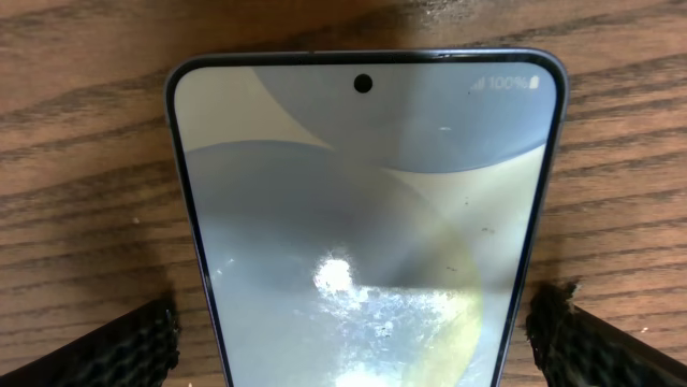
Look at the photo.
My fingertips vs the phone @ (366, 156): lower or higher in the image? The fingertips are lower in the image.
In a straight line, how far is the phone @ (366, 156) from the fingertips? Estimated at 4.9 centimetres.
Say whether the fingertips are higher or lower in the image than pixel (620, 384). The fingertips are higher in the image.
